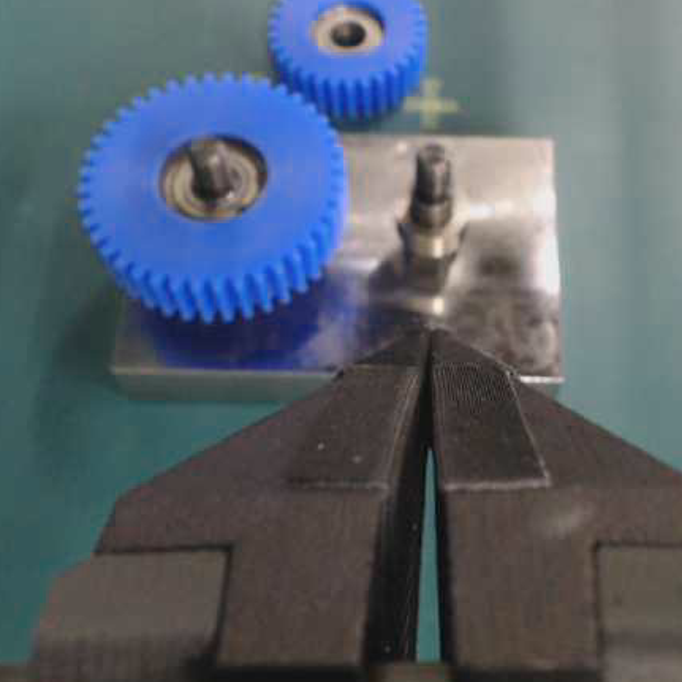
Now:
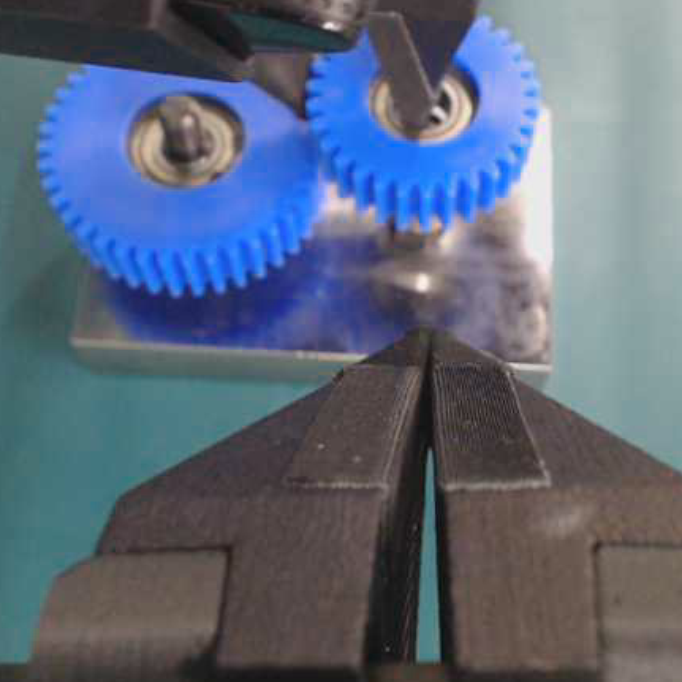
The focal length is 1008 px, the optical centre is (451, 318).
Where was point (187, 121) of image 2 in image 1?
[214, 160]
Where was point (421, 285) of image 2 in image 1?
[436, 308]
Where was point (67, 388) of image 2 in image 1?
[107, 415]
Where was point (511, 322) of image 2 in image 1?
[523, 337]
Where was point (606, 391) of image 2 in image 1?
[616, 403]
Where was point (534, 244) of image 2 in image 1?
[541, 266]
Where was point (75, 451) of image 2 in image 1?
[116, 473]
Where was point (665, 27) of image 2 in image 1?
[661, 60]
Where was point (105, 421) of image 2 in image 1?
[143, 445]
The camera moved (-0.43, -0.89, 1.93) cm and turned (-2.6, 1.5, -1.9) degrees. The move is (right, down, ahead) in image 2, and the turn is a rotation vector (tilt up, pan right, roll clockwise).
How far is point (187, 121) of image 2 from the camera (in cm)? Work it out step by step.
In image 1: (214, 160)
Lens distortion: small
Corrected for the turn = (214, 160) rotated by (2.6, -1.5, 1.9) degrees = (190, 103)
Parallax in y = 103 - 121 = -18 px
Pixels from centre = 103 - 318 = -215 px
Depth = (focal length * move down - pixels from centre * move ahead) / parallax = (1008 * (-0.89) - (-215) * 1.93) / (-18) = (-897.12 - (-414.95)) / (-18) = -482.17 / (-18) = 26.8 cm
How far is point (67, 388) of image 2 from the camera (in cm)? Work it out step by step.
In image 1: (107, 415)
Lens distortion: small
Corrected for the turn = (107, 415) rotated by (2.6, -1.5, 1.9) degrees = (76, 358)
Parallax in y = 358 - 388 = -30 px
Pixels from centre = 358 - 318 = 40 px
Depth = (focal length * move down - pixels from centre * move ahead) / parallax = (1008 * (-0.89) - 40 * 1.93) / (-30) = (-897.12 - 77.2) / (-30) = -974.32 / (-30) = 32.5 cm
